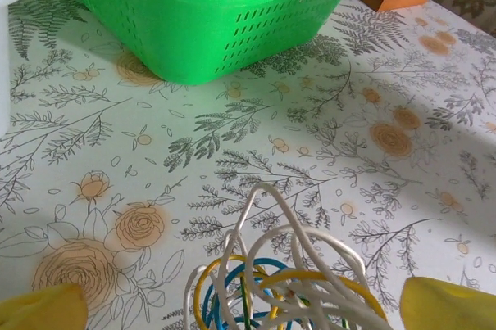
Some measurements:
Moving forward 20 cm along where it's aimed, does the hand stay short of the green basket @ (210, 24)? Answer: No
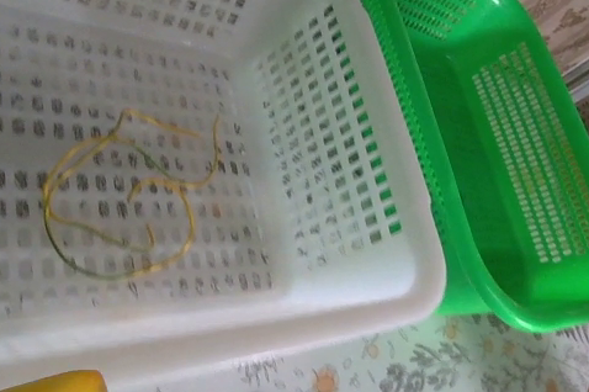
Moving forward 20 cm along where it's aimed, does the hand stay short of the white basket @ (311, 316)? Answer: No
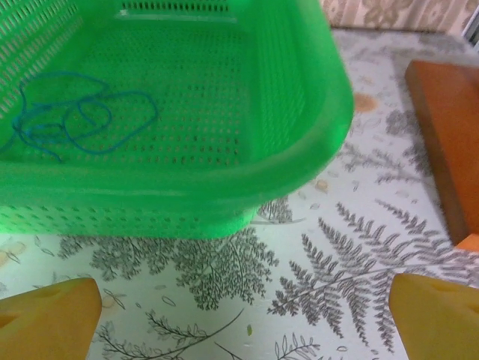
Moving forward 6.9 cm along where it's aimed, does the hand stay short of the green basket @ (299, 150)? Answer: No
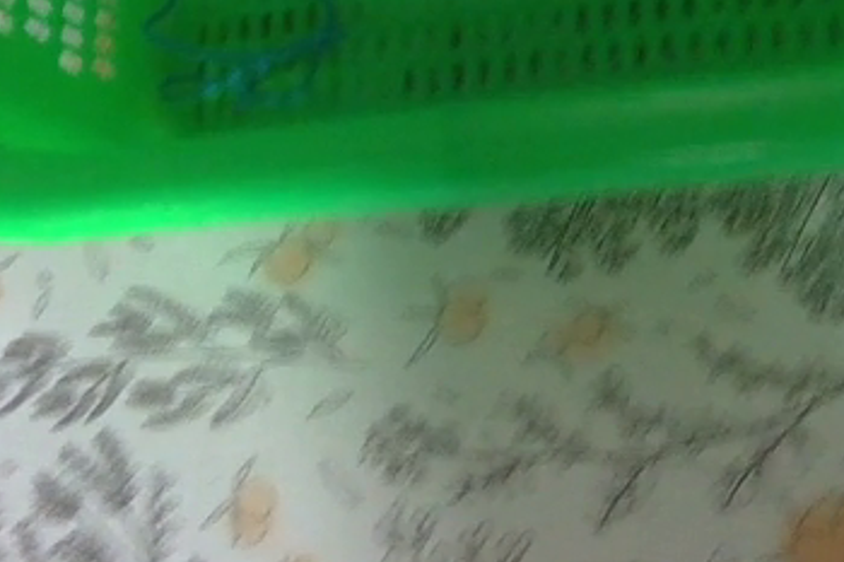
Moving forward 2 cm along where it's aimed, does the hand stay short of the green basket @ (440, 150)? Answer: Yes
